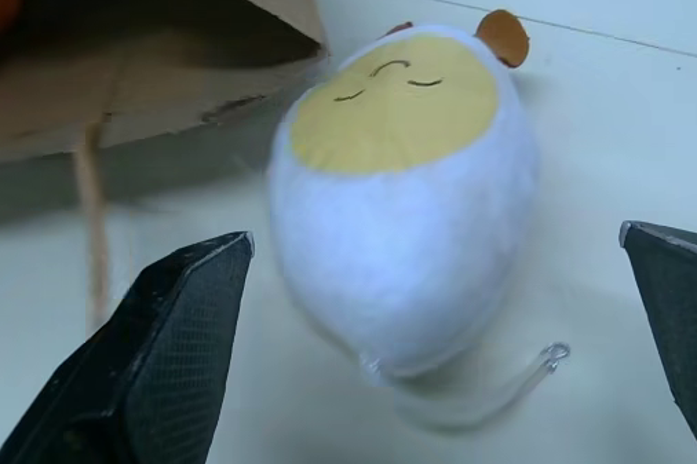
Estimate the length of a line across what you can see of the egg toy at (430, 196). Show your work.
True size ≈ 6.6 cm
Endpoints: (272, 211), (538, 187)
Size in the image = √((538 - 272)² + (211 - 187)²) = 267 px
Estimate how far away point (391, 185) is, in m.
0.11
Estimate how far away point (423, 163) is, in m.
0.12
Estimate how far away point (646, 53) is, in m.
0.23
